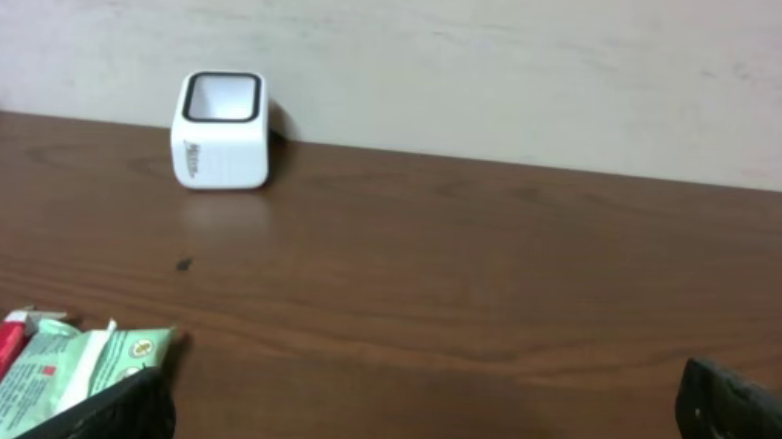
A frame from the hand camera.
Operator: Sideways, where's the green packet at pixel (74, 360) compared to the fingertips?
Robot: Roughly 185 millimeters to the left.
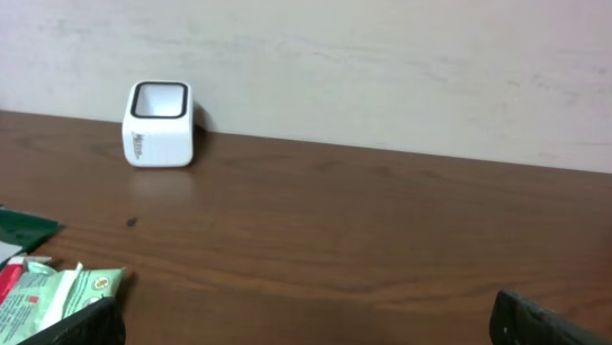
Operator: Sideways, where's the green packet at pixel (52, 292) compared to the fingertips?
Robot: Roughly 185 millimeters to the left.
